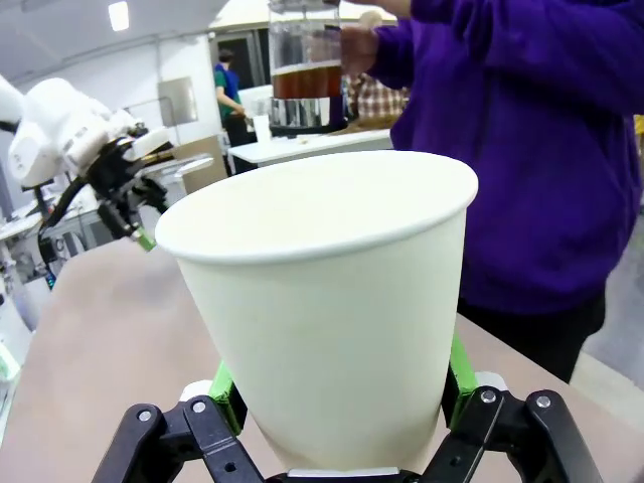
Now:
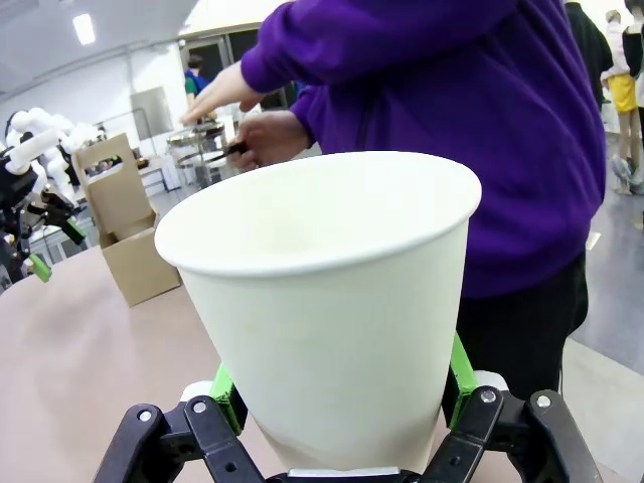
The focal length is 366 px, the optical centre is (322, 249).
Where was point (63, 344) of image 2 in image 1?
[155, 304]
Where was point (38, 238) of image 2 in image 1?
[73, 217]
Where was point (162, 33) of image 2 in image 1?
[193, 25]
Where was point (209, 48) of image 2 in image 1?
[238, 43]
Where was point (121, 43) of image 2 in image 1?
[151, 32]
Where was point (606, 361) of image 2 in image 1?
[597, 366]
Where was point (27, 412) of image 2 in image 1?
[133, 355]
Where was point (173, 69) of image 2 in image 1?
[201, 61]
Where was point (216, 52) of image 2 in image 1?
[245, 47]
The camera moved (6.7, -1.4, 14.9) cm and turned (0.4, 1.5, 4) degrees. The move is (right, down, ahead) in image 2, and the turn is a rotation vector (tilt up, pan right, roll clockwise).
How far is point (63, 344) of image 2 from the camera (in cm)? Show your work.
Same point in image 1: (155, 304)
Lens distortion: too large to triangulate
Depth ≈ 38.8 cm
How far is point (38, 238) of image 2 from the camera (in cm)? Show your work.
Same point in image 1: (73, 217)
Lens distortion: too large to triangulate
Depth ≈ 159.1 cm
